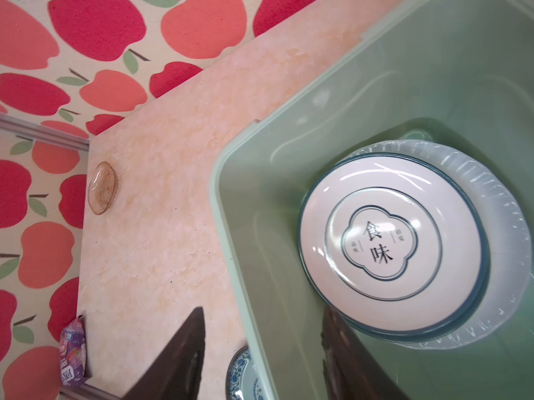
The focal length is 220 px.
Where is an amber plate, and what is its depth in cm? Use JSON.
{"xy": [102, 188], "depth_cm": 69.6}
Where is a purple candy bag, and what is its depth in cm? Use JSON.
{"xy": [74, 356], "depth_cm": 61.6}
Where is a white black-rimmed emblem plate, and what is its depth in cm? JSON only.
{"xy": [386, 242], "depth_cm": 24.2}
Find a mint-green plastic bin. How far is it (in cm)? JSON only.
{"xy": [227, 208], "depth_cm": 20.7}
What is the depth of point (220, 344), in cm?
41.0
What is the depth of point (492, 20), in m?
0.14
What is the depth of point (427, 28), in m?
0.16
